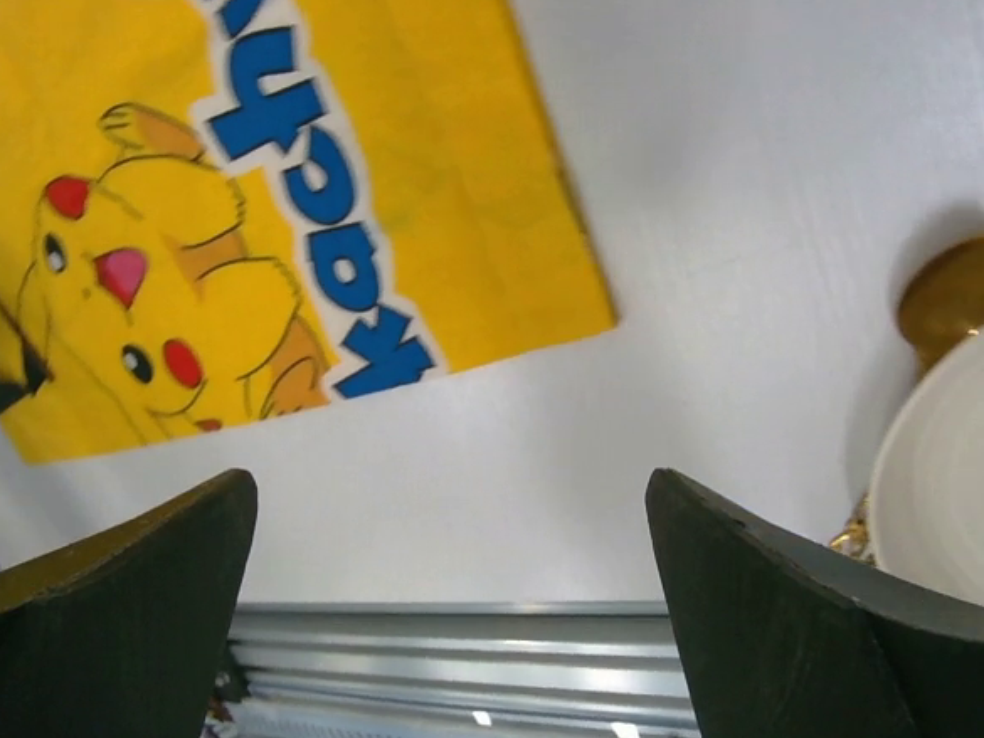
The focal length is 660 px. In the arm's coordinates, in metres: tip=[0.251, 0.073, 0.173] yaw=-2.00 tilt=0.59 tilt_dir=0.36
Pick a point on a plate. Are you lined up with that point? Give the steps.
Plate: at (956, 469)
Going straight down, the gripper lands at: (616, 286)
Gap right in the image ~ 0.141 m
Gap up in the image ~ -0.054 m
Image right, in the arm's axes = (cos(yaw), sin(yaw)) = (cos(-2.00), sin(-2.00)) = (-0.416, -0.909)
Image up, in the arm's axes = (-sin(yaw), cos(yaw)) = (0.909, -0.416)
Move = gap right * image right + gap up * image up = 0.141 * (-0.416, -0.909) + (-0.054) * (0.909, -0.416) = (-0.108, -0.106) m
New position = tip + move = (0.251, 0.073) + (-0.108, -0.106) = (0.143, -0.033) m
Length of the move = sqrt((-0.108)**2 + (-0.106)**2) = 0.151 m
Lined up (within 0.02 m)? 0.151 >= 0.02, so no
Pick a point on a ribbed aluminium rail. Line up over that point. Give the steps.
Ribbed aluminium rail: at (466, 656)
Going straight down, the gripper lands at: (616, 286)
Gap right in the image ~ -0.070 m
Gap up in the image ~ -0.268 m
Image right, in the arm's axes = (cos(yaw), sin(yaw)) = (cos(-2.00), sin(-2.00)) = (-0.416, -0.909)
Image up, in the arm's axes = (-sin(yaw), cos(yaw)) = (0.909, -0.416)
Move = gap right * image right + gap up * image up = -0.070 * (-0.416, -0.909) + (-0.268) * (0.909, -0.416) = (-0.214, 0.175) m
New position = tip + move = (0.251, 0.073) + (-0.214, 0.175) = (0.037, 0.248) m
Length of the move = sqrt((-0.214)**2 + 0.175**2) = 0.276 m
Lined up before moving (within 0.02 m)? 0.276 >= 0.02, so no
